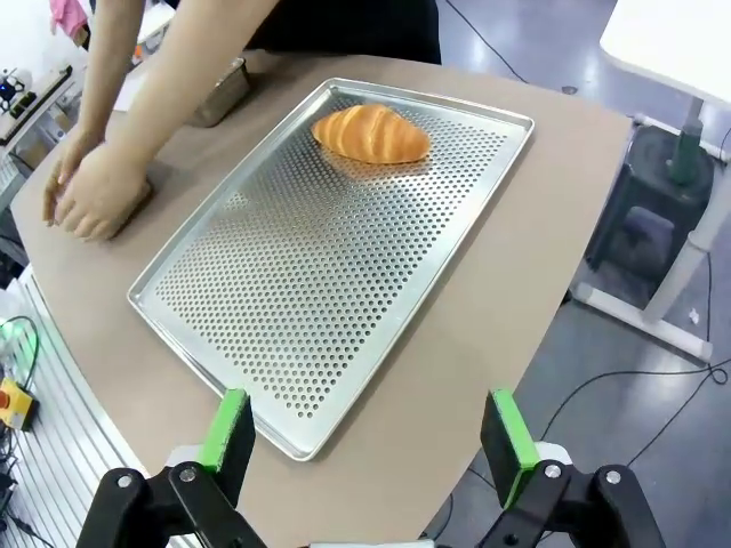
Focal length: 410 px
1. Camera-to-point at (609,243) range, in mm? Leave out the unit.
1149
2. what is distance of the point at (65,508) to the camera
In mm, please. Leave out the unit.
461
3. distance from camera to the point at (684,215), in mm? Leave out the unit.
835
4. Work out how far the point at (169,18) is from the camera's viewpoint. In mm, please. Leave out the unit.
1167
